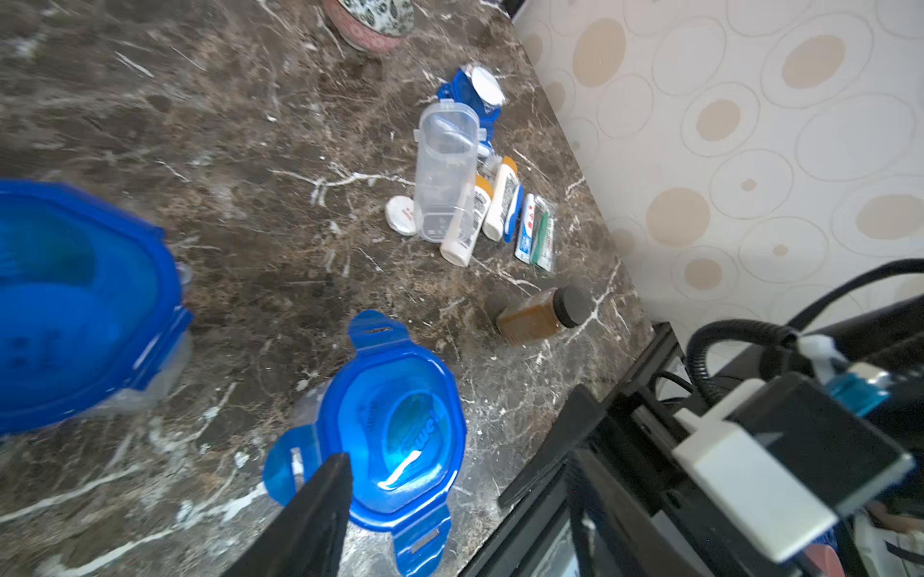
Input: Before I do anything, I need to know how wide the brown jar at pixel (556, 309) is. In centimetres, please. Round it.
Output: 5 cm.
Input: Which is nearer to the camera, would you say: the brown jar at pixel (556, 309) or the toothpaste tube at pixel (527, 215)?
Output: The brown jar.
